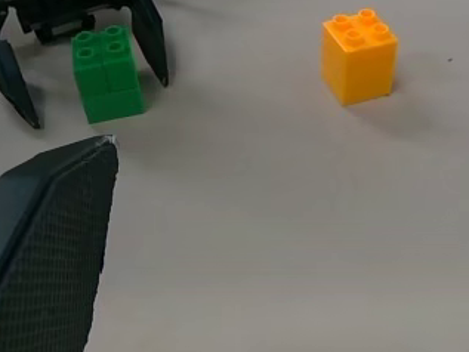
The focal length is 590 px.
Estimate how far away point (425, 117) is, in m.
0.318
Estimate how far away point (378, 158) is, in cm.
29.5
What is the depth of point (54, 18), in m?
0.353
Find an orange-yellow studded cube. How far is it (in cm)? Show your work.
Pixel: (361, 52)
Edge pixels: (360, 11), (360, 102)
Size in pixels = 102 - 11 = 91 px
True size: about 5.1 cm
Distance = focal length * true size / size in pixels = 590 * 5.1 / 91 = 33.1 cm
